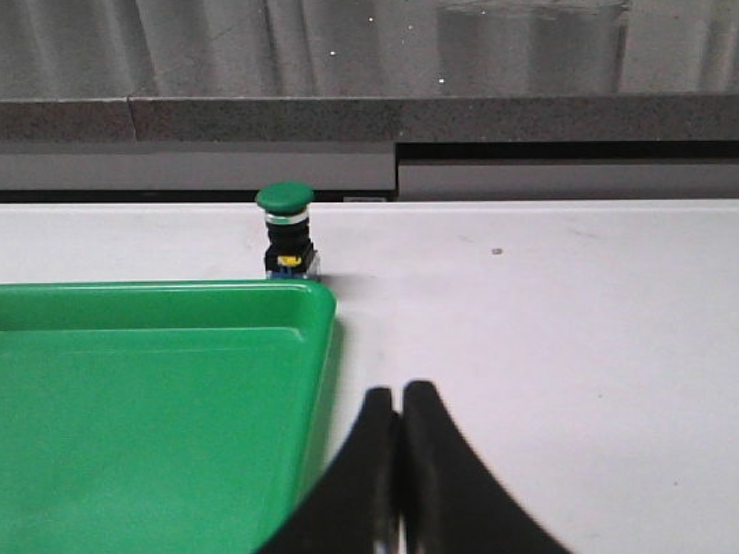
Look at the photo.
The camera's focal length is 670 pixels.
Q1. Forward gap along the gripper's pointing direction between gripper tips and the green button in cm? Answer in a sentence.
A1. The forward distance from the fingertips along the gripper's pointing direction to the green button is 32.3 centimetres.

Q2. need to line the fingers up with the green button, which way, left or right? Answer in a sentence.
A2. Aligning the TCP with the green button requires a shift to the left.

